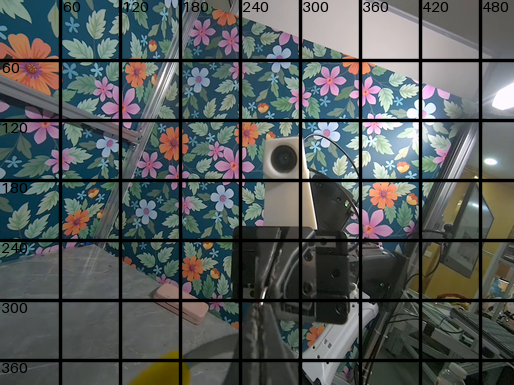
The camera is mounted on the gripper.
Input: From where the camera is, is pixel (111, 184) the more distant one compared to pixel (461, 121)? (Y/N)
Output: Y
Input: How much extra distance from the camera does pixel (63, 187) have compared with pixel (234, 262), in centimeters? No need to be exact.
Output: 45 cm
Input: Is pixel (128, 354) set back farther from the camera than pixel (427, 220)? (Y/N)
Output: N
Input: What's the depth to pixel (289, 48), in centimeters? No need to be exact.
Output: 75 cm
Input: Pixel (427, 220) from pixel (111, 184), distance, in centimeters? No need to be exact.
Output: 109 cm
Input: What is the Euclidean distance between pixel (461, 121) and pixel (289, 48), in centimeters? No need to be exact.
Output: 60 cm
